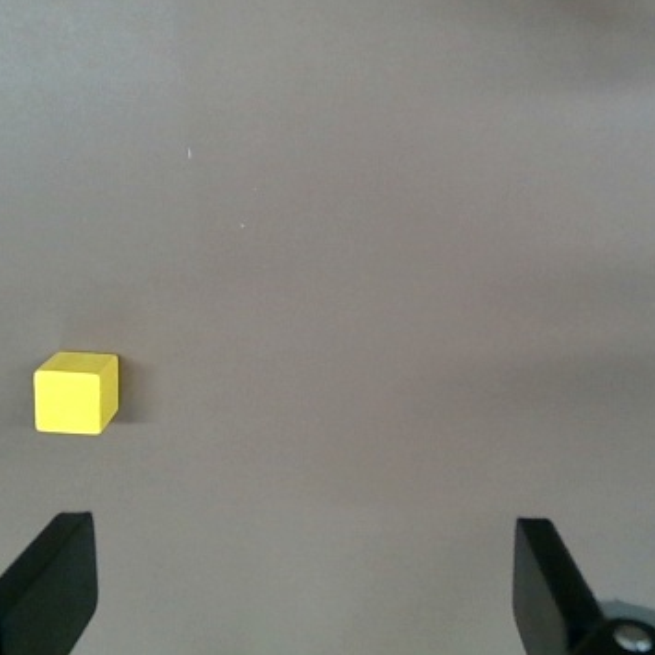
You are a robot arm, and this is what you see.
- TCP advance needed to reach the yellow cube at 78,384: 36 centimeters
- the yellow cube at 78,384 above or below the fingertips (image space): above
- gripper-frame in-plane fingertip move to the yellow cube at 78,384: left: 19 centimeters; down: 6 centimeters
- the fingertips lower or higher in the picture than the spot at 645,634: higher
